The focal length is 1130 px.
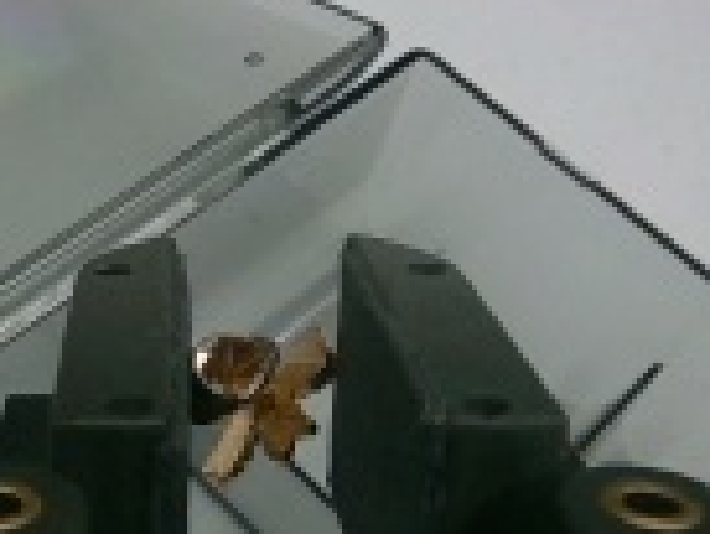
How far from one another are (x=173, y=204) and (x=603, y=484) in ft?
0.30

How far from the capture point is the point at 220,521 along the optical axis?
0.18 metres

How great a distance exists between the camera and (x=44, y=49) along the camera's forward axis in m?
0.23

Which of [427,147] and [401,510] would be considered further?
[427,147]

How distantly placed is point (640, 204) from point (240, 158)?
113mm

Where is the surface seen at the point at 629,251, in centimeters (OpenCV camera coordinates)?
(4.1, -0.2, 18.1)

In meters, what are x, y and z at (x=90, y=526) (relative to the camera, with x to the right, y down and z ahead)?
(-0.018, 0.017, 0.072)

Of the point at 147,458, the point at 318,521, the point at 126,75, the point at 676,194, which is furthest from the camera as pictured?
the point at 676,194

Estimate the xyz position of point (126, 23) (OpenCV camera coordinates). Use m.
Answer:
(-0.050, -0.052, 0.244)

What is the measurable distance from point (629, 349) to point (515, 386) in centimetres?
10.8

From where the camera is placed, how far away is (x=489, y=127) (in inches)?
7.36

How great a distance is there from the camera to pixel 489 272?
20.4 centimetres

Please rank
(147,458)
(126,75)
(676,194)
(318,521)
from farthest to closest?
(676,194), (126,75), (318,521), (147,458)

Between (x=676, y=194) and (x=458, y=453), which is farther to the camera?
(x=676, y=194)

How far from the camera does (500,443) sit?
3.26 inches

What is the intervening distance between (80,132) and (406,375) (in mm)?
148

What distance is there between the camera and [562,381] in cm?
20.5

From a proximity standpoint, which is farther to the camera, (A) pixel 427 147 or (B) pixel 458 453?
(A) pixel 427 147

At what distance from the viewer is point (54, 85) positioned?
228 millimetres

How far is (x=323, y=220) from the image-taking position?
0.699ft

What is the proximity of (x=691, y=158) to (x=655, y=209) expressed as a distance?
2.0 cm

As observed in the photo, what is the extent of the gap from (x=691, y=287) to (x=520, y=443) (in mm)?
102

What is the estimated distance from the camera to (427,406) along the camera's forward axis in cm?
8.4
